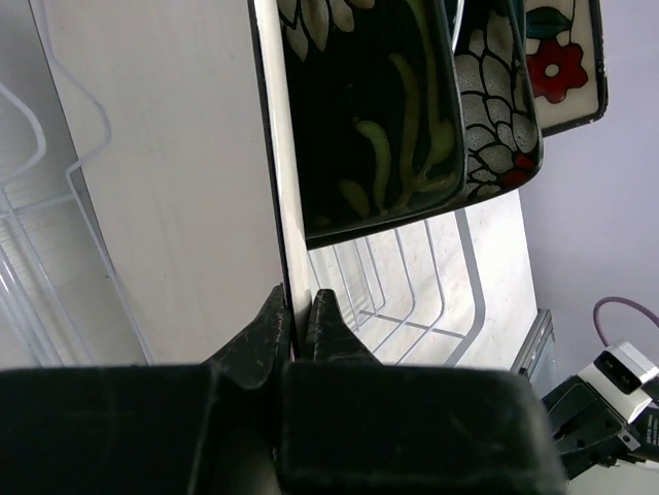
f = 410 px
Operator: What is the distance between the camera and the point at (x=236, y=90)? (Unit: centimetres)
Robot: 14.8
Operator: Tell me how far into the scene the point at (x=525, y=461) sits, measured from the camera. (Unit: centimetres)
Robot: 2.9
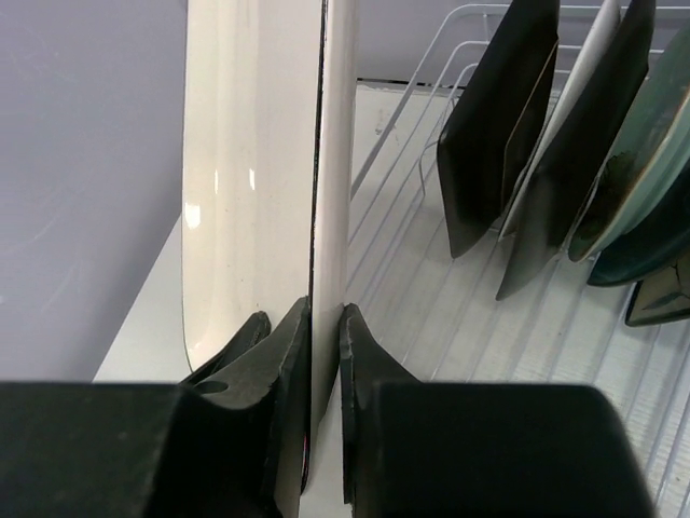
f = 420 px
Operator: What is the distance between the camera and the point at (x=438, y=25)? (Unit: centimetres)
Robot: 46.7
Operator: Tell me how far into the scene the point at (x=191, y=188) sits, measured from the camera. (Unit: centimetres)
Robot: 21.4
